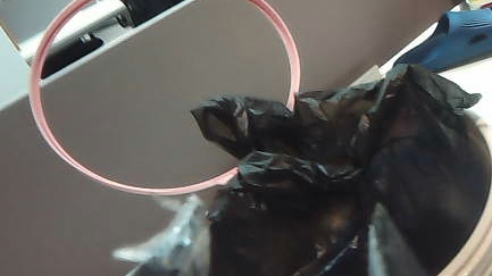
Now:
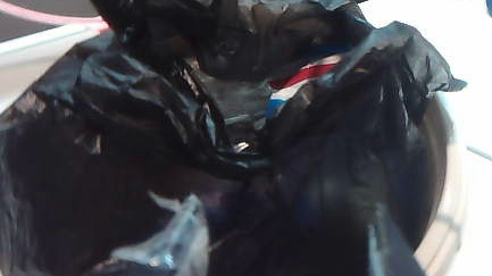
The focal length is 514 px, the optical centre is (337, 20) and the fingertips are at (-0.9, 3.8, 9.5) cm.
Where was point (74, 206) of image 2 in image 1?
[263, 248]
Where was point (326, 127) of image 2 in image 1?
[388, 140]
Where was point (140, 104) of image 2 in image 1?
[278, 172]
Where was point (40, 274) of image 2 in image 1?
out of view
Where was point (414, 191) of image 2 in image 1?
[473, 179]
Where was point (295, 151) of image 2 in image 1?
[377, 162]
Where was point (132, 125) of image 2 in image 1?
[278, 187]
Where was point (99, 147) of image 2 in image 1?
[265, 206]
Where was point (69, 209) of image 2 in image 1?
[262, 251]
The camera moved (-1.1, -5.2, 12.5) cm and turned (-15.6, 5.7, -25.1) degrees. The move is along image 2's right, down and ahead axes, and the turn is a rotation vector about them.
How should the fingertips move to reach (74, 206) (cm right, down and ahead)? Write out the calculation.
Match in image 1: (263, 248)
Lens distortion: small
With the camera's turn undone = (263, 248) rotated by (15.6, -5.7, 25.1) degrees = (161, 43)
Shift in y = 43 - 206 = -163 px
Pixels from centre = 43 - 20 = 23 px
Depth = (focal length × move down - pixels from centre × move ahead) / shift = (514 × (-5.2) - 23 × 12.5) / (-163) = (-2672.8 - 287.5) / (-163) = -2960.3 / (-163) = 18.2 cm
Right of the camera = (x - centre x) × depth / focal length = (74 - 337) × 18.2 / 514 = -9.3 cm
Down from the camera = (y - centre y) × depth / focal length = (206 - 20) × 18.2 / 514 = 6.6 cm
Offset = (right, down, depth) - fingertips = (-9.3, 6.6, 18.2) - (-0.9, 3.8, 9.5) = (-8.4, 2.8, 8.7) cm
Between the fingers? no
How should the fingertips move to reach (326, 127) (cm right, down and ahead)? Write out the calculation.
Match in image 1: (388, 140)
Lens distortion: small
With the camera's turn undone = (388, 140) rotated by (15.6, -5.7, 25.1) degrees = (313, 1)
Shift in y = 1 - 127 = -126 px
Pixels from centre = 1 - 20 = -19 px
Depth = (focal length × move down - pixels from centre × move ahead) / shift = (514 × (-5.2) - (-19) × 12.5) / (-126) = (-2672.8 - (-237.5)) / (-126) = -2435.3 / (-126) = 19.3 cm
Right of the camera = (x - centre x) × depth / focal length = (326 - 337) × 19.3 / 514 = -0.4 cm
Down from the camera = (y - centre y) × depth / focal length = (127 - 20) × 19.3 / 514 = 4.0 cm
Offset = (right, down, depth) - fingertips = (-0.4, 4.0, 19.3) - (-0.9, 3.8, 9.5) = (0.5, 0.2, 9.8) cm
Between the fingers? no
